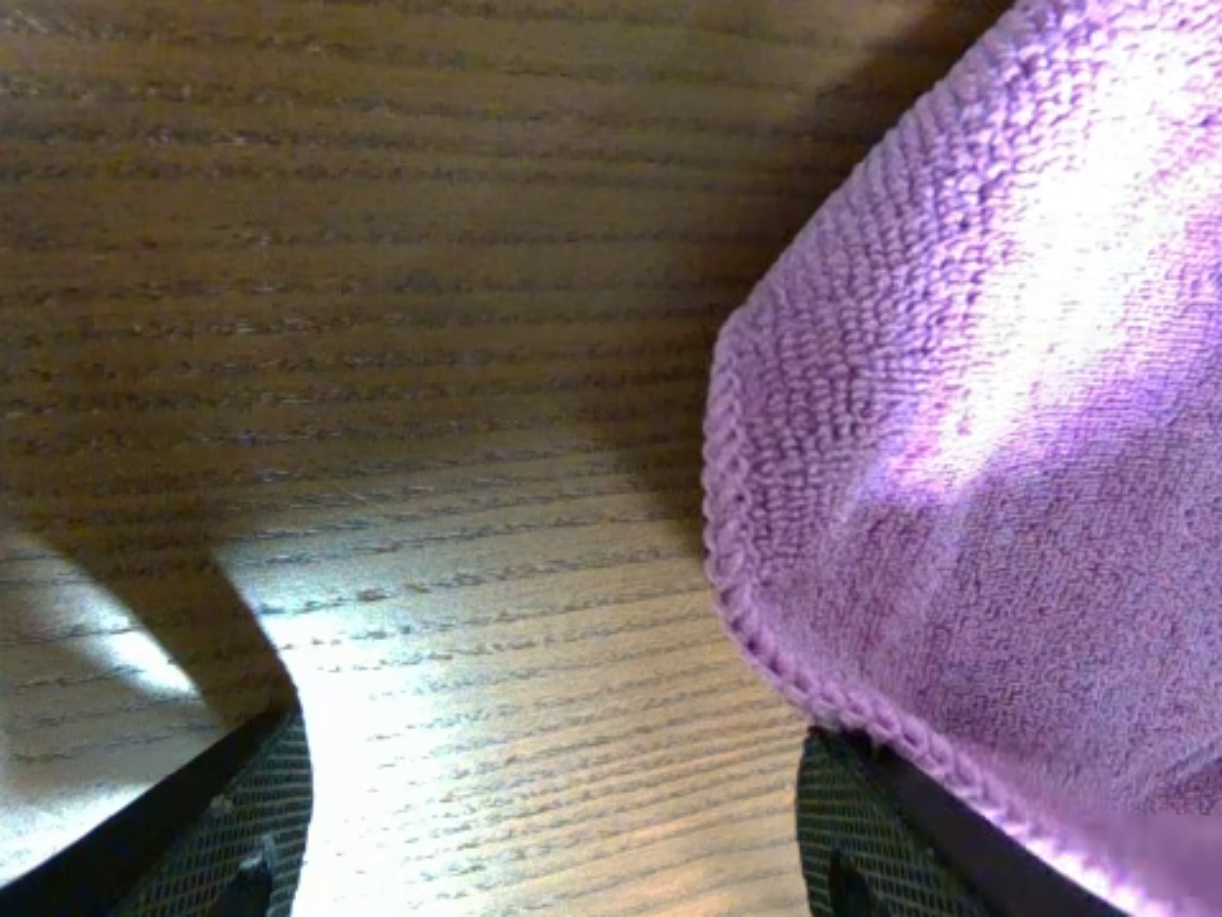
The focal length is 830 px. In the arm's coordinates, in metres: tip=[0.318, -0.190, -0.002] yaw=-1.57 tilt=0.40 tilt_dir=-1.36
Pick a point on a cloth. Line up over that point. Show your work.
Cloth: at (1047, 436)
Where the gripper would land: (502, 695)
Error right in the image: about 0.075 m
Error up in the image: about 0.030 m
Image right, in the arm's axes = (cos(yaw), sin(yaw)) = (cos(-1.57), sin(-1.57)) = (0.001, -1.000)
Image up, in the arm's axes = (-sin(yaw), cos(yaw)) = (1.000, 0.001)
Move = error right * image right + error up * image up = 0.075 * (0.001, -1.000) + 0.030 * (1.000, 0.001) = (0.030, -0.075) m
Target = tip + move = (0.318, -0.190) + (0.030, -0.075) = (0.348, -0.265) m
Distance to move = sqrt(0.030^2 + (-0.075)^2) = 0.081 m
Lined up before moving (within 0.02 m)? 0.081 >= 0.02, so no
